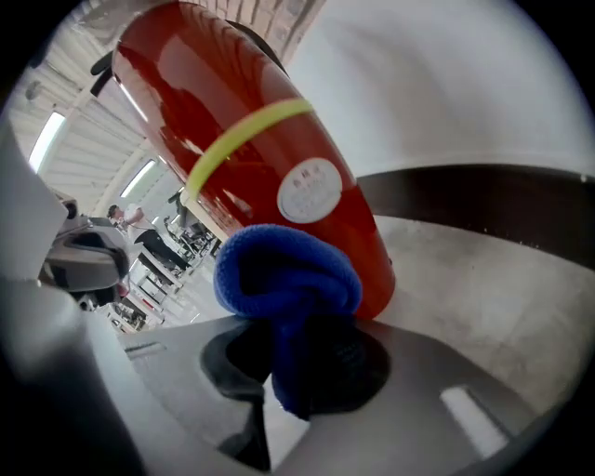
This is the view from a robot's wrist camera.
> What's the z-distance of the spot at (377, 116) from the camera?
Approx. 0.138 metres.
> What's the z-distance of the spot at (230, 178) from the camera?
Approx. 0.067 metres.
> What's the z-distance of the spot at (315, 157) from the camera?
Approx. 0.075 metres.
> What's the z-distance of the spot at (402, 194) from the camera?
Approx. 0.181 metres.
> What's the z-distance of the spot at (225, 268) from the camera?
Approx. 0.078 metres.
